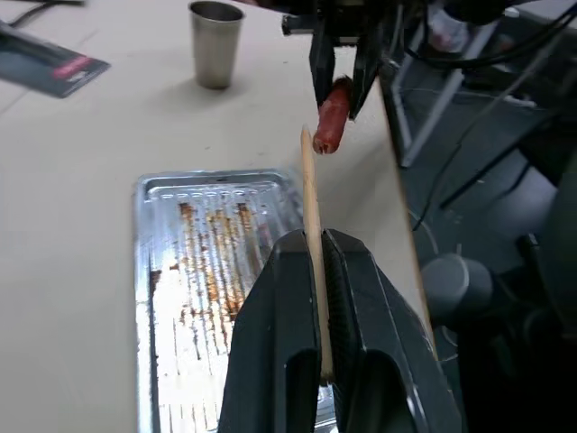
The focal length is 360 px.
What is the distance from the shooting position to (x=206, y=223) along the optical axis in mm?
288

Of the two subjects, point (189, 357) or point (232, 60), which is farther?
point (232, 60)

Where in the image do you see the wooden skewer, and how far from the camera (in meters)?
[311,189], 0.113 meters

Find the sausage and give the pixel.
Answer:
(333, 118)

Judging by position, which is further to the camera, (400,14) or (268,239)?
(268,239)

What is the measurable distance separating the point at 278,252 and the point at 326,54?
0.614 feet

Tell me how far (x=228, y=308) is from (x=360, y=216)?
0.511ft

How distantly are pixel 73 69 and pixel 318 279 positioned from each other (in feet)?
1.46

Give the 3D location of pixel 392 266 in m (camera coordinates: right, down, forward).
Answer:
(0.090, 0.042, 0.302)

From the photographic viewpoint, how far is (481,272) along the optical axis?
1.525 feet

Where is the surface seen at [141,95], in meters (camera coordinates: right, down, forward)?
(-0.165, -0.140, 0.398)

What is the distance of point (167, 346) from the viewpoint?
218mm

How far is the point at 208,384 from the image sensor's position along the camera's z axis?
20.9 cm

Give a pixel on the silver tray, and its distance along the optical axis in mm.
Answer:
(209,193), 311 mm

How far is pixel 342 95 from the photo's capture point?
21.5cm

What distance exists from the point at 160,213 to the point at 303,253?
0.23 meters

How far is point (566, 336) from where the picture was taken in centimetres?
32.6

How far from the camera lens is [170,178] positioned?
0.31m

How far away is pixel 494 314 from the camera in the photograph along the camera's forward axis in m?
0.41

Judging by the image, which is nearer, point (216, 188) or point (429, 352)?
point (429, 352)
